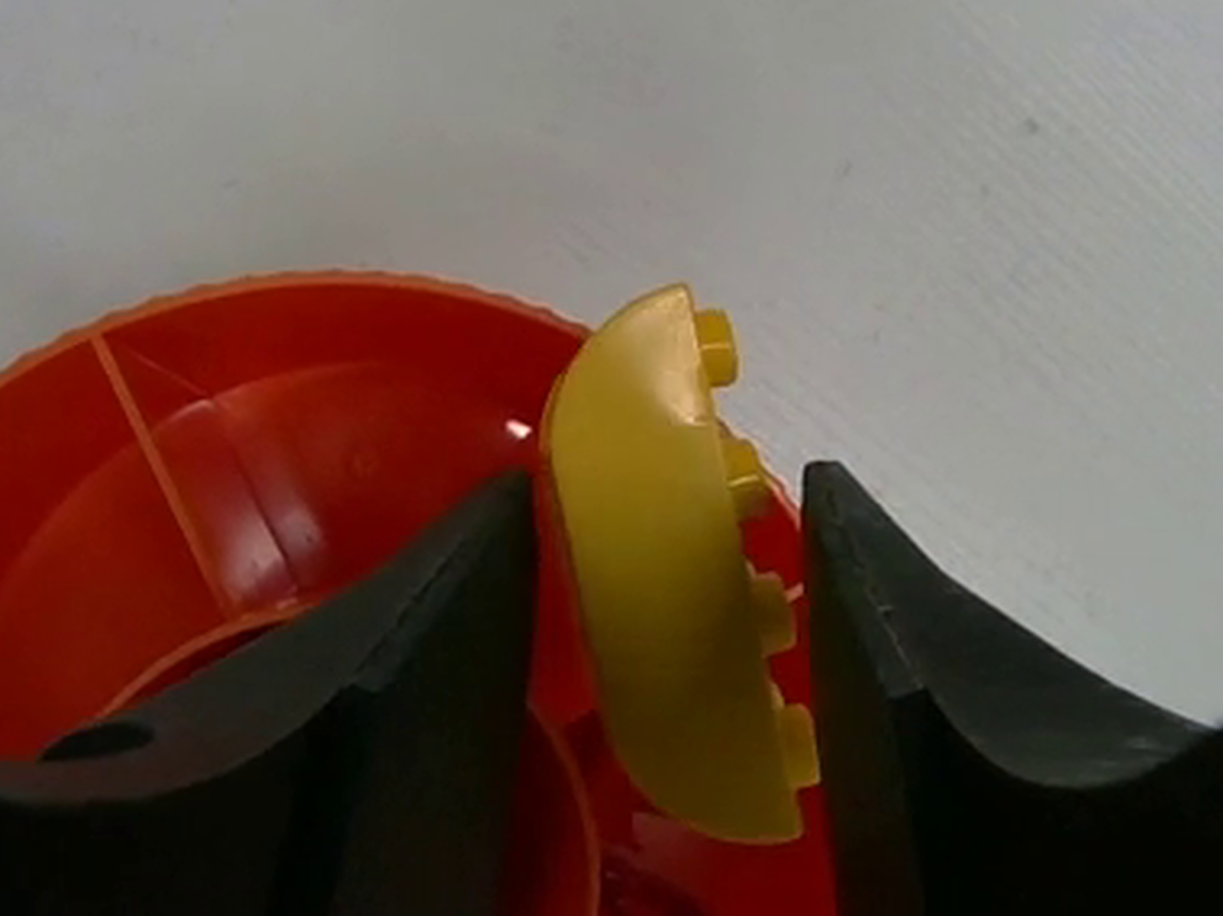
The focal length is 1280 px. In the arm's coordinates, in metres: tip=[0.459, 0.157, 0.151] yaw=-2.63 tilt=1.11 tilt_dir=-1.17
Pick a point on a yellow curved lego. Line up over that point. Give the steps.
Yellow curved lego: pixel (650, 595)
Where the gripper would land: (668, 496)
Gap right in the picture ≈ -0.003 m
Gap up in the picture ≈ -0.011 m
Picture right, in the arm's axes = (cos(yaw), sin(yaw)) = (cos(-2.63), sin(-2.63)) = (-0.872, -0.490)
Picture up, in the arm's axes = (-sin(yaw), cos(yaw)) = (0.490, -0.872)
Move = gap right * picture right + gap up * picture up = -0.003 * (-0.872, -0.490) + (-0.011) * (0.490, -0.872) = (-0.003, 0.011) m
New position = tip + move = (0.459, 0.157) + (-0.003, 0.011) = (0.456, 0.168) m
Length of the move = sqrt((-0.003)^2 + 0.011^2) = 0.011 m
Lined up before moving (within 0.02 m)? 0.011 < 0.02, so yes
